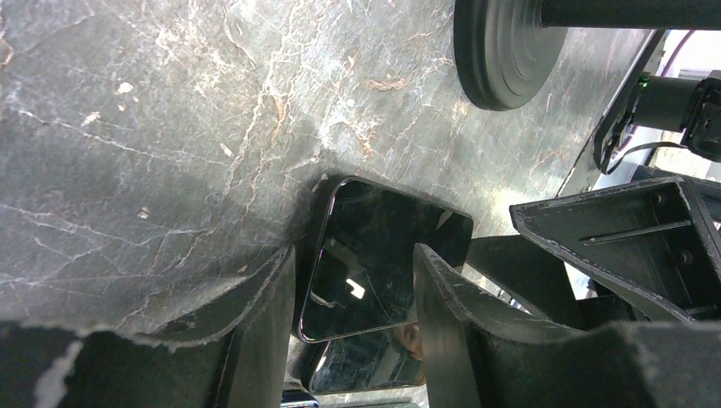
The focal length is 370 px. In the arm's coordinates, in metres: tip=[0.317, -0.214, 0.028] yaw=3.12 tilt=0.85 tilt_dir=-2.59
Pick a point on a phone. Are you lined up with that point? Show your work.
Phone: pixel (371, 220)
Spot straight below the gripper: (341, 239)
Error right in the image ≈ 0.018 m
Error up in the image ≈ 0.002 m
Image right, in the arm's axes = (cos(yaw), sin(yaw)) = (cos(3.12), sin(3.12)) = (-1.000, 0.022)
Image up, in the arm's axes = (-sin(yaw), cos(yaw)) = (-0.022, -1.000)
Move = error right × image right + error up × image up = 0.018 × (-1.000, 0.022) + 0.002 × (-0.022, -1.000) = (-0.018, -0.002) m
Goal = tip + move = (0.317, -0.214) + (-0.018, -0.002) = (0.299, -0.216) m
Length of the move = √((-0.018)² + (-0.002)²) = 0.018 m
Lined up (within 0.02 m)? 0.018 < 0.02, so yes
